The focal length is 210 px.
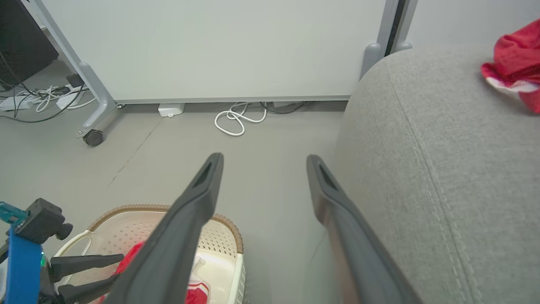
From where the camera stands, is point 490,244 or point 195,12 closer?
point 490,244

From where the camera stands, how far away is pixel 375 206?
20.2 cm

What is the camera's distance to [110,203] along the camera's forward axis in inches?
22.85

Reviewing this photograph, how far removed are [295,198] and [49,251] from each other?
24.85 inches

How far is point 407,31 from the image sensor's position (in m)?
0.520

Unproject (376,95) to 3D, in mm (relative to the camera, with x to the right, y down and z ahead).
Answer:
(137, -73, 273)

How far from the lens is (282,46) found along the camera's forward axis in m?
0.591

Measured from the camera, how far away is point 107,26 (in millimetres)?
602

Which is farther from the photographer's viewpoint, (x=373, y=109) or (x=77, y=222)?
(x=77, y=222)

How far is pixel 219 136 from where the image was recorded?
0.728 metres

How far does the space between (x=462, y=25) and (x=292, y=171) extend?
0.554m

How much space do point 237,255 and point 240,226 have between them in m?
0.202

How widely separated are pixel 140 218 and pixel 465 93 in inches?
19.97

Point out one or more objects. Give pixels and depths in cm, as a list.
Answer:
- seat (445, 168): 15.9 cm

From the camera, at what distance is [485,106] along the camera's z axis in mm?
179

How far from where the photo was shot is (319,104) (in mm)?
791

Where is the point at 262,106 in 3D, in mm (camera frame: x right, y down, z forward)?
(-31, -175, 815)

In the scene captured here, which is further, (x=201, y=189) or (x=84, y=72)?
(x=84, y=72)
